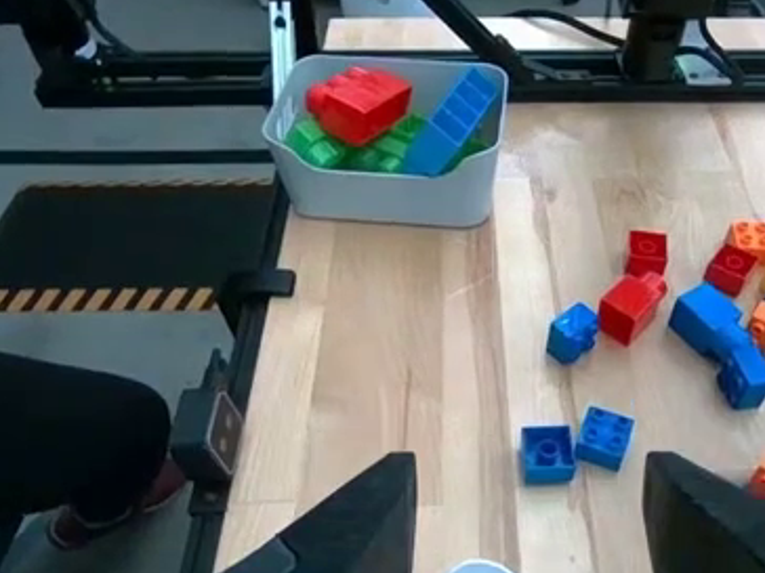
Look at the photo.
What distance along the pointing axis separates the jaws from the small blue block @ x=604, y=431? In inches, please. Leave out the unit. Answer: 12.1
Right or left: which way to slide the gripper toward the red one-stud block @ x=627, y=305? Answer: right
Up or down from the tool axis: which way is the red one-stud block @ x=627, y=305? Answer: down
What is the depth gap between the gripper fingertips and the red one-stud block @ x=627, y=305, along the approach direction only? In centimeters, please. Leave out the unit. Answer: 38.9
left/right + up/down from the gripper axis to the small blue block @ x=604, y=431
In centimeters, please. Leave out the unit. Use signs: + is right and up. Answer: 8.0, -14.6
